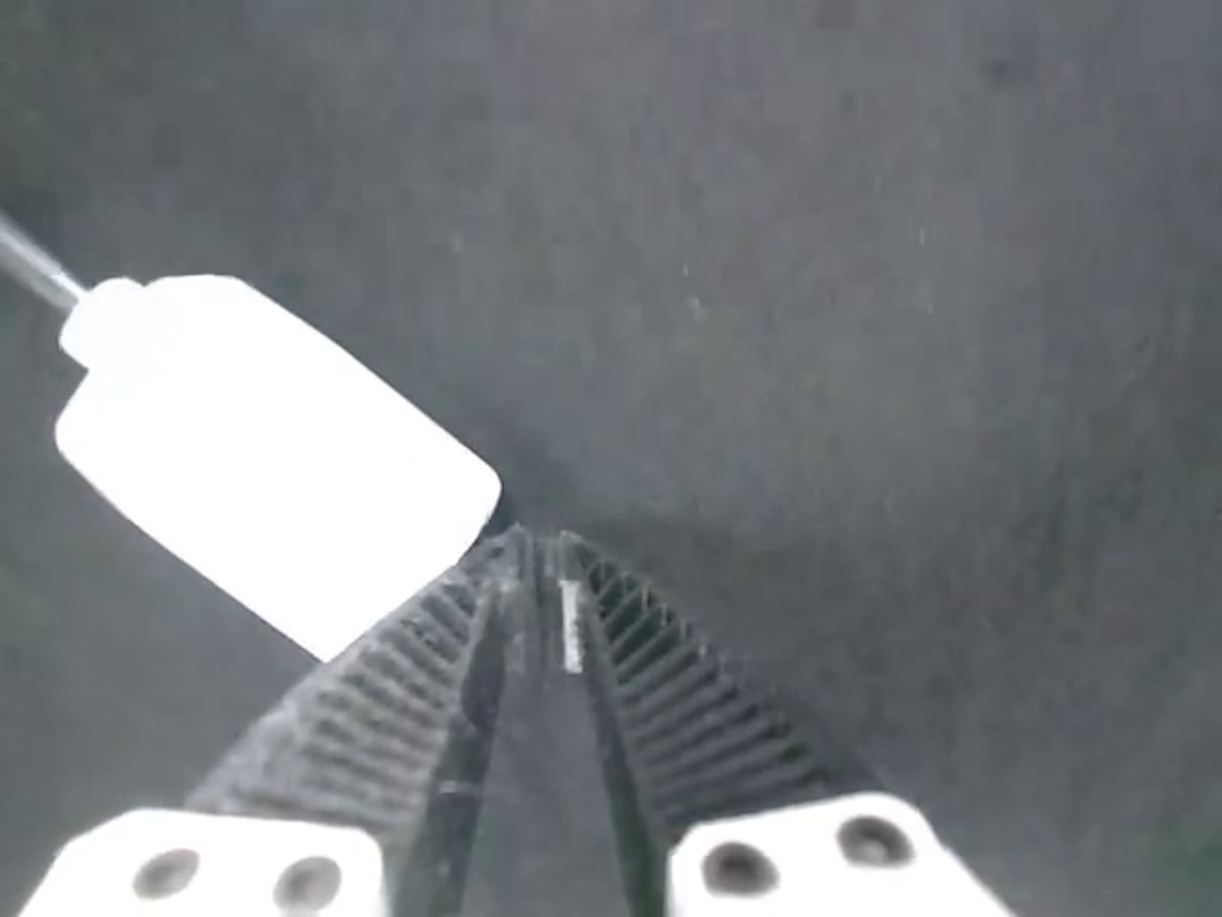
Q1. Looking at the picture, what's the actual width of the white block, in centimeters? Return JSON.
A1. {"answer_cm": 3.7}

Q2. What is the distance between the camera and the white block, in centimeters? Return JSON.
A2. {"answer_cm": 11.7}

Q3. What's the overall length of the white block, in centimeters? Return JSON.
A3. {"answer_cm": 6.0}

